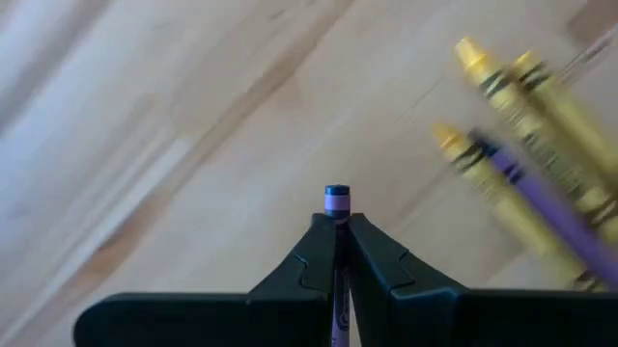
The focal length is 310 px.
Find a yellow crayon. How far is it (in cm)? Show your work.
Location: (582, 186)
Edge pixels: (528, 151), (554, 128)
Apparent span = sqrt((554 - 528)^2 + (151 - 128)^2) = 35 px
Real span ≈ 1.2 cm
Depth = focal length * real span / apparent span = 310 * 1.2 / 35 = 10.6 cm
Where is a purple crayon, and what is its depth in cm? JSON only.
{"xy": [570, 226], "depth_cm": 11.6}
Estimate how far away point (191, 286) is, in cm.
15.1
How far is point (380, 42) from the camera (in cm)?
13.2
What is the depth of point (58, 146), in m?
0.166
